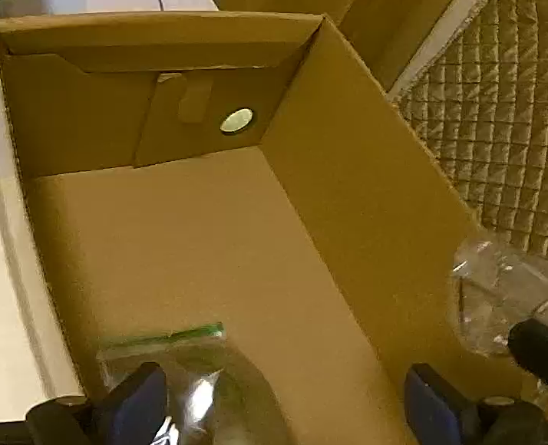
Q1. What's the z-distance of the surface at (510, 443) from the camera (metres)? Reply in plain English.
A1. Along the camera's viewing axis, the surface at (510, 443) is 0.080 metres out.

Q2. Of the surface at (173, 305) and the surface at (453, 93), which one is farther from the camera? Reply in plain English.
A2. Of the pair the surface at (453, 93) and the surface at (173, 305), the one farther out is the surface at (453, 93).

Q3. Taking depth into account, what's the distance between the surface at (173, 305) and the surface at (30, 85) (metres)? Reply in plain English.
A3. The surface at (173, 305) and the surface at (30, 85) sit about 0.158 metres from each other.

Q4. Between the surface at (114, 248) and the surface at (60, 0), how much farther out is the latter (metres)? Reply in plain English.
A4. The depth offset of the surface at (60, 0) relative to the surface at (114, 248) is 0.122 metres.

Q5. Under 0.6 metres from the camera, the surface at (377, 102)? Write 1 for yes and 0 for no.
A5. 1

